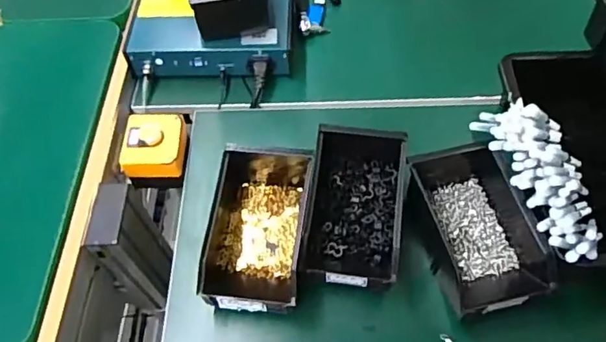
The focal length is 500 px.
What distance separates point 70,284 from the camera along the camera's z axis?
1.749ft

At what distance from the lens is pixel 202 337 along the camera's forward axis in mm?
532

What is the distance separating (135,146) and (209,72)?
6.22 inches

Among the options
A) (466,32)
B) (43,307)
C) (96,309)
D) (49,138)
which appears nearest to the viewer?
(43,307)

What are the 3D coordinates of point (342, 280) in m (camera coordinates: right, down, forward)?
(0.042, 0.115, 0.527)

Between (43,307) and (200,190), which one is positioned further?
(200,190)

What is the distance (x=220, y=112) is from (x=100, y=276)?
0.264 meters

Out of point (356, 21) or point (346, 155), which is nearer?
point (346, 155)

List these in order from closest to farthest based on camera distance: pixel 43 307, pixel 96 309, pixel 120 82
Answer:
pixel 43 307, pixel 96 309, pixel 120 82

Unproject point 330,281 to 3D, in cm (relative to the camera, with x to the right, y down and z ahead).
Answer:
(2.9, 11.6, 52.6)

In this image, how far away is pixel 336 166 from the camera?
1.971ft

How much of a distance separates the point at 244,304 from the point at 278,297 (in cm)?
5.0

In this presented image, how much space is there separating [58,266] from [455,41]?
0.850 meters

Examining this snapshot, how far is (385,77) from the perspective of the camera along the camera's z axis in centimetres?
107.1

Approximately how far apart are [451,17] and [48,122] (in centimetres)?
78.2

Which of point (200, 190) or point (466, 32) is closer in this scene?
point (200, 190)

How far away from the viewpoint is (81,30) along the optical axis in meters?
0.817

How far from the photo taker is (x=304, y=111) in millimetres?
691

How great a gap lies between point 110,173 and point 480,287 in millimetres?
458

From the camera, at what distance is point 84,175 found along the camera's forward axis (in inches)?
23.64

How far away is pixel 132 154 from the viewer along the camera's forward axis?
0.616 meters

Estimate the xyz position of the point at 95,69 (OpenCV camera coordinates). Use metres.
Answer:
(-0.347, -0.170, 0.841)

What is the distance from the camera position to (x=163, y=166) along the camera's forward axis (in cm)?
61.5
